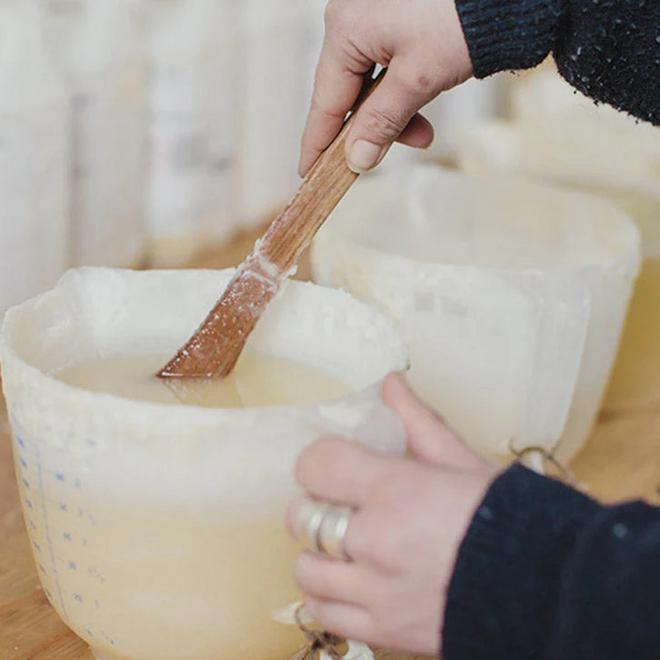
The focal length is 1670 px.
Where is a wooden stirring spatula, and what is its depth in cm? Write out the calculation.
Pixel: (266, 265)
Edge pixels: (190, 377), (384, 72)
Size in the image = sqrt((384 - 190)^2 + (377 - 72)^2) = 361 px
Real size ≈ 18.5 cm
Depth = focal length * real size / size in the image = 1670 * 18.5 / 361 = 85.6 cm
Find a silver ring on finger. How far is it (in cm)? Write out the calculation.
Pixel: (334, 533)
Edge pixels: (330, 556), (338, 507)
Size in the image = sqrt((338 - 330)^2 + (556 - 507)^2) = 50 px
Real size ≈ 2.0 cm
Depth = focal length * real size / size in the image = 1670 * 2.0 / 50 = 66.8 cm
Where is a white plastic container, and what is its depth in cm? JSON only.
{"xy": [178, 473], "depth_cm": 72.5}
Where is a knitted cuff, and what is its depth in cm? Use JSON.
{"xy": [511, 581], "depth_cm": 65.2}
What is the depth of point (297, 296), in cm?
88.4
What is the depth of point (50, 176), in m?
1.16
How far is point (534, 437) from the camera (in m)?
0.98
